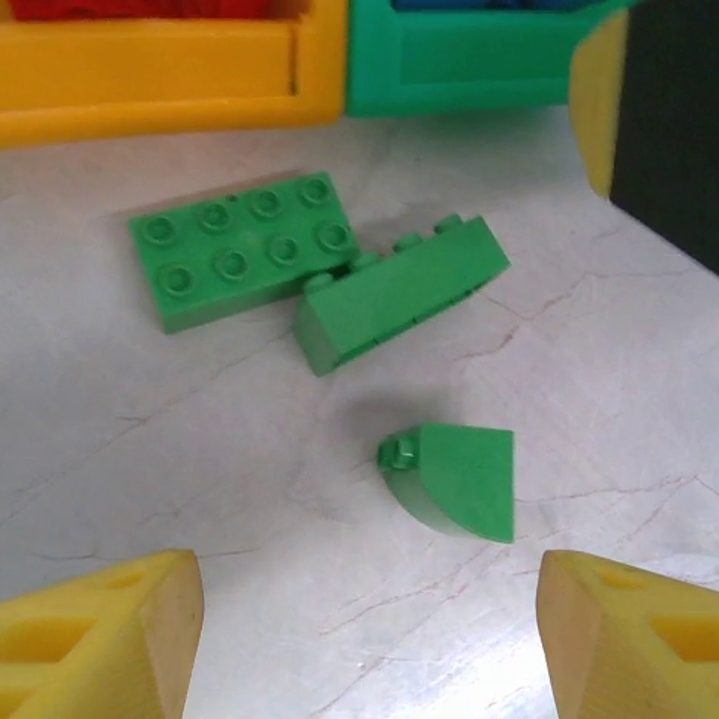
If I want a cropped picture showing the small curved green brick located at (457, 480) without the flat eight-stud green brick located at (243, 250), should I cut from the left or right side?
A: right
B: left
B

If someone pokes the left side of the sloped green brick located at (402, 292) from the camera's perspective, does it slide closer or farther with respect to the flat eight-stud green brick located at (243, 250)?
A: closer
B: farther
B

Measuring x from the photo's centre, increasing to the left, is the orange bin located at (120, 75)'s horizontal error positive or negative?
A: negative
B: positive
B

